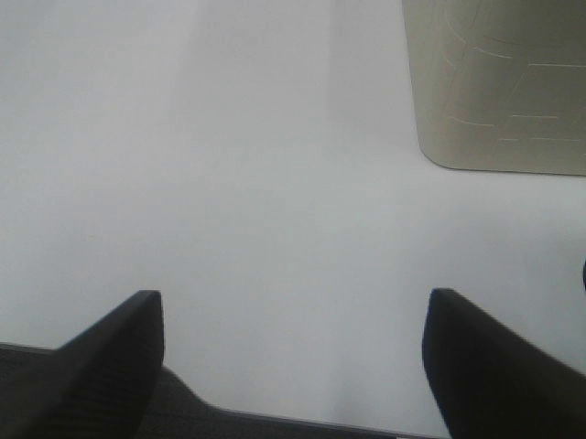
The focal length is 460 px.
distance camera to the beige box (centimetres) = 33.4
